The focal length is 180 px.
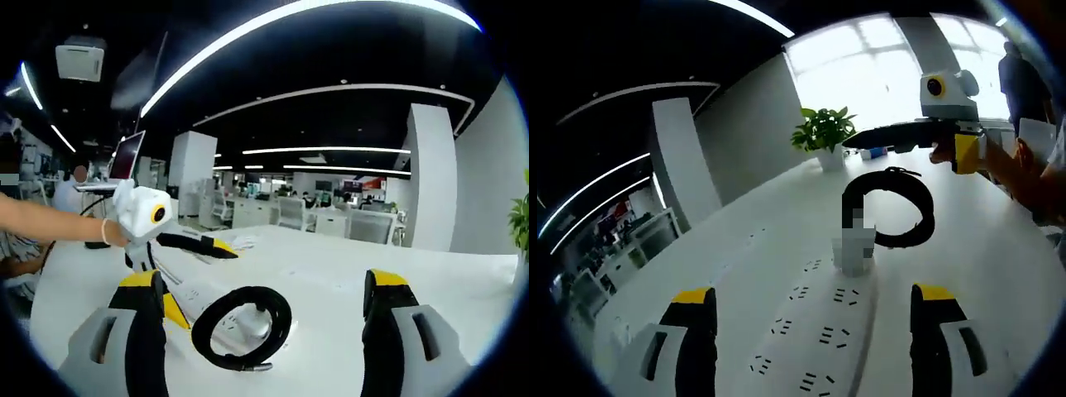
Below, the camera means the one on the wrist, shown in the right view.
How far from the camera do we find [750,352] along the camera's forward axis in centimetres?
13.5

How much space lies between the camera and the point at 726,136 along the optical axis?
2.646 meters

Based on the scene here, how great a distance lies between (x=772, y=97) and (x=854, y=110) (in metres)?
1.182

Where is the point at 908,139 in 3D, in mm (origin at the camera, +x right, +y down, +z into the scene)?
(135, -94, 196)

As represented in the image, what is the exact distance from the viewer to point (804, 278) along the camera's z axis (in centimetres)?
19.6

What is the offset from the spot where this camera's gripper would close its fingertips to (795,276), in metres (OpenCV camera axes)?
(-0.017, 0.051, 0.121)

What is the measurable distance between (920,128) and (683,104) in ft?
10.709

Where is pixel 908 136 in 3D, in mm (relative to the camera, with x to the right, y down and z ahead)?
(134, -98, 194)

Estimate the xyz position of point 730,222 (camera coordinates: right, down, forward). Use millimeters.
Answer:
(-299, 53, 619)

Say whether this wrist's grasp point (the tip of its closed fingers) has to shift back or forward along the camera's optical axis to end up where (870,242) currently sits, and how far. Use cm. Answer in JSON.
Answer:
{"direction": "forward", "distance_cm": 3.7}

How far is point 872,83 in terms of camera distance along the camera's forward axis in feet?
5.486

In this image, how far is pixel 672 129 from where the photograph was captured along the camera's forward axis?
1848 mm

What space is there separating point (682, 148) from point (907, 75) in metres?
3.316

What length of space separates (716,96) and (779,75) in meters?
1.321

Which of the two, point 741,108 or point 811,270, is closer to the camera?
point 811,270

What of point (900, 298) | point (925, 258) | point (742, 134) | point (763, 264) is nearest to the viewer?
point (900, 298)

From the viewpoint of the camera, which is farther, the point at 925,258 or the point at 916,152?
the point at 916,152

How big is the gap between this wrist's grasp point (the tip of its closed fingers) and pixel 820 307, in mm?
48

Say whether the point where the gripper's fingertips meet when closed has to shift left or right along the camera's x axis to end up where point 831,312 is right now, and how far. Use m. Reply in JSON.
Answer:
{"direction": "right", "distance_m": 0.023}

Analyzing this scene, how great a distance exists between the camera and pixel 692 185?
7.317ft

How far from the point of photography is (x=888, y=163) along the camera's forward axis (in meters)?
0.699

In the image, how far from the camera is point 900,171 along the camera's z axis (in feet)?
0.392

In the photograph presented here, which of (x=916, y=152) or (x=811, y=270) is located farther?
(x=916, y=152)

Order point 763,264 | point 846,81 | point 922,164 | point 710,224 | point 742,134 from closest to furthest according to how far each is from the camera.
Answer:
point 763,264, point 922,164, point 710,224, point 846,81, point 742,134

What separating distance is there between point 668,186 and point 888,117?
10.461 ft

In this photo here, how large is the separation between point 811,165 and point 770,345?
4.191 feet

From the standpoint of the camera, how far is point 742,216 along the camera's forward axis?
2.049 feet
